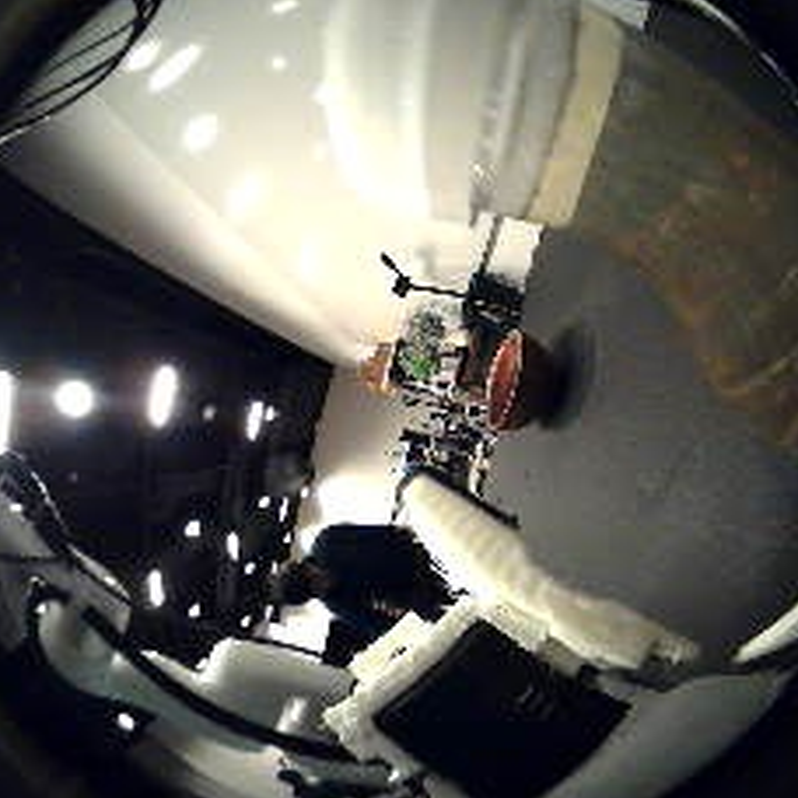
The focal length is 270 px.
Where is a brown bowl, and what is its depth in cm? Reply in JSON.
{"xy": [523, 376], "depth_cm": 39.4}
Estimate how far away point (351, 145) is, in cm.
59.6
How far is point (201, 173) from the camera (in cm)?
70.0
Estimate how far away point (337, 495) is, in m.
6.086
